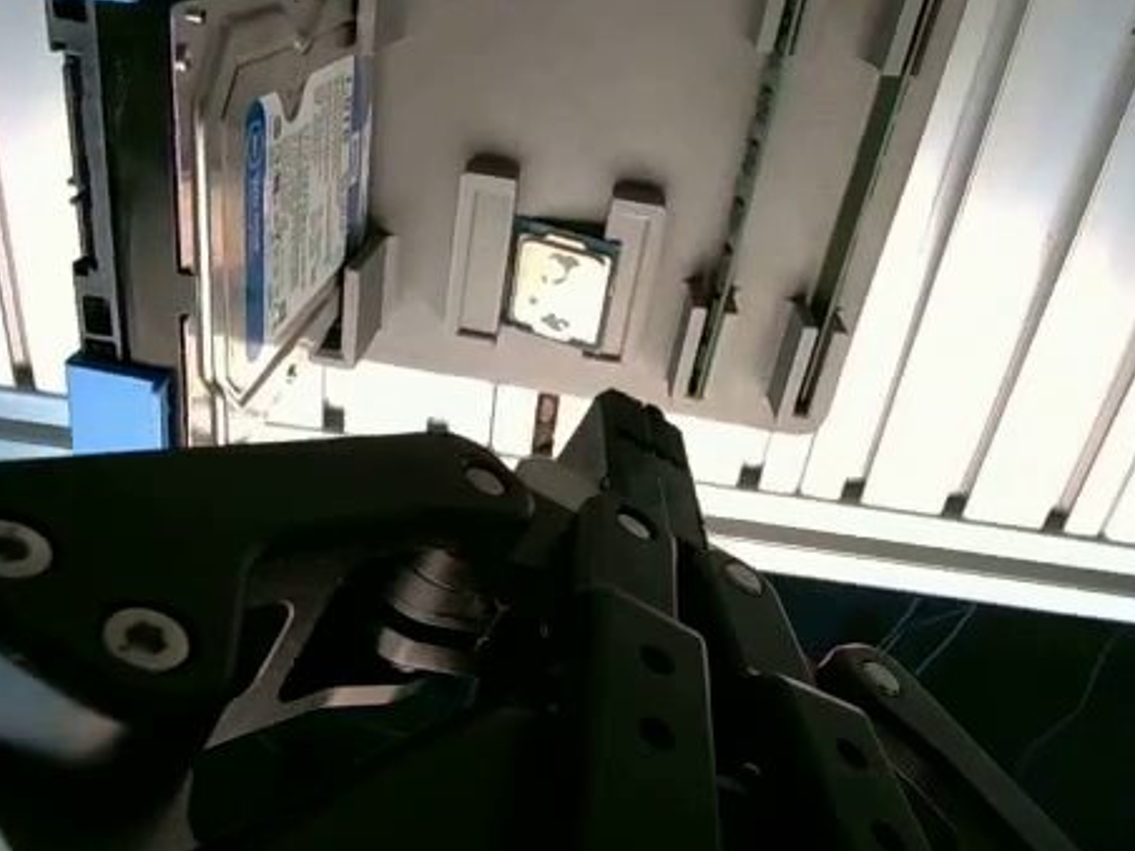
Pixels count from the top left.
> If I'm looking through this camera, how far away is the processor chip at [563, 272]? Give it in metres. No need to be exact. Tell me briefly.
Roughly 0.32 metres.
> i wonder if the processor chip at [563, 272] is wider than 0.01 metres
Reply YES or NO.
YES
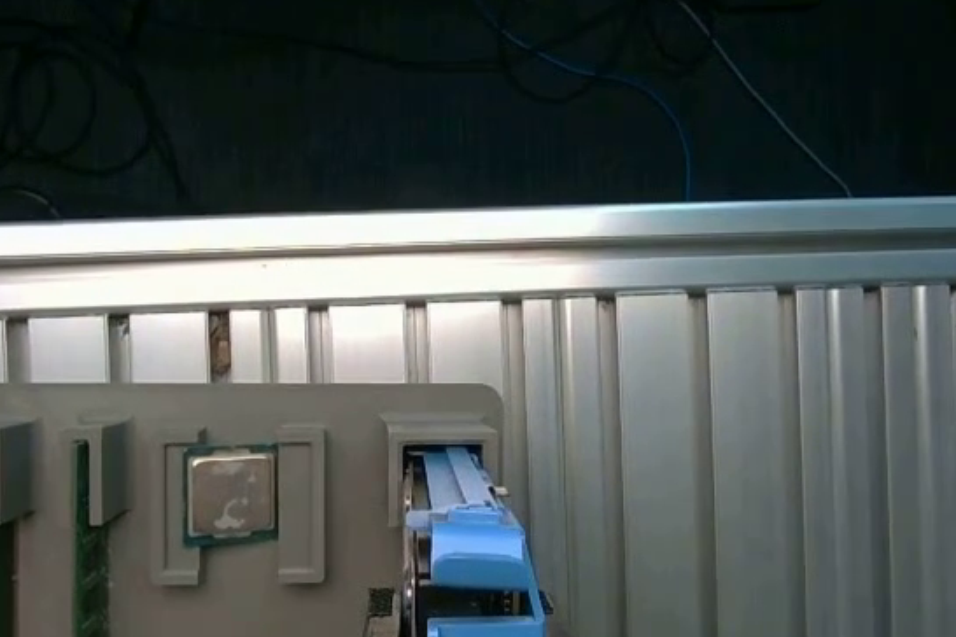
> If I'm looking through this camera, how far away is the processor chip? Give it in metres. No need to be exact. Tell me briefly.
Roughly 0.27 metres.
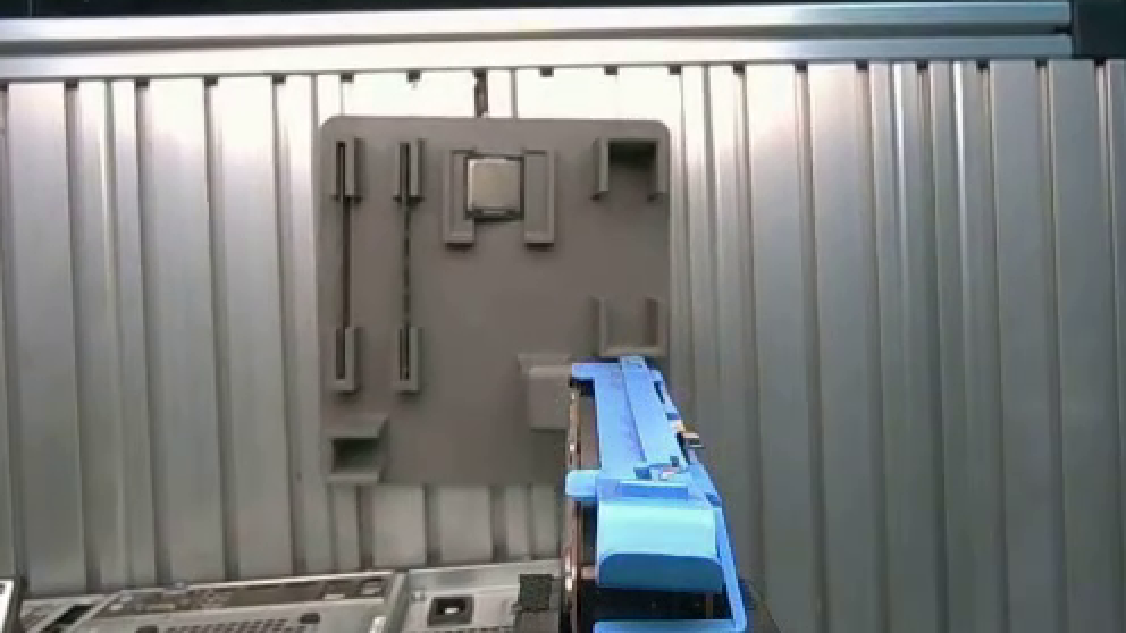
> If I'm looking through this camera, how far away is the grey parts tray? Give it in metres. No need to be exact. Tell me briefly.
Roughly 0.53 metres.
